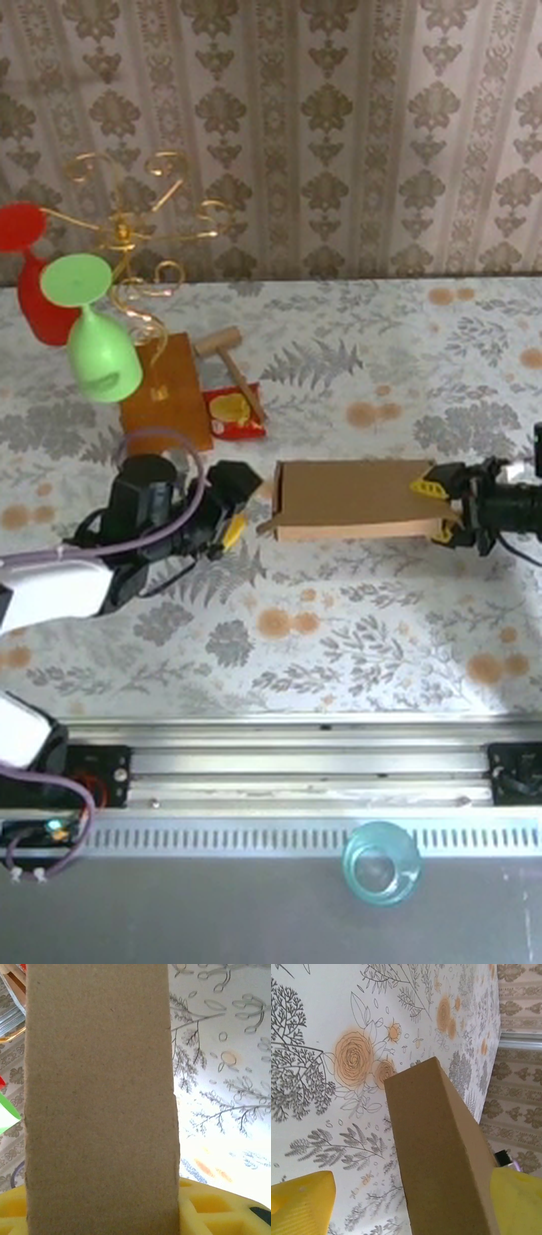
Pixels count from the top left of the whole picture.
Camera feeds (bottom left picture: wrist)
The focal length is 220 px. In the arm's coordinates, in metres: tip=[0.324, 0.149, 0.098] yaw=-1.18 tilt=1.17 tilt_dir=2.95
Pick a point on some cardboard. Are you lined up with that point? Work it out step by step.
Cardboard: pixel (100, 1094)
Spot straight below the gripper: (253, 1063)
Gap right in the picture: about -0.024 m
Gap up in the picture: about 0.040 m, after correcting for the viewing angle (in raw pixels, the point is below the landing spot)
Picture right, in the arm's axes = (cos(yaw), sin(yaw)) = (cos(-1.18), sin(-1.18)) = (0.381, -0.925)
Picture up, in the arm's axes = (-sin(yaw), cos(yaw)) = (0.925, 0.381)
Move = gap right * picture right + gap up * picture up = -0.024 * (0.381, -0.925) + 0.040 * (0.925, 0.381) = (0.028, 0.037) m
New position = tip + move = (0.324, 0.149) + (0.028, 0.037) = (0.352, 0.186) m
Distance to move = sqrt(0.028^2 + 0.037^2) = 0.046 m
Lined up (within 0.02 m)? 0.046 >= 0.02, so no
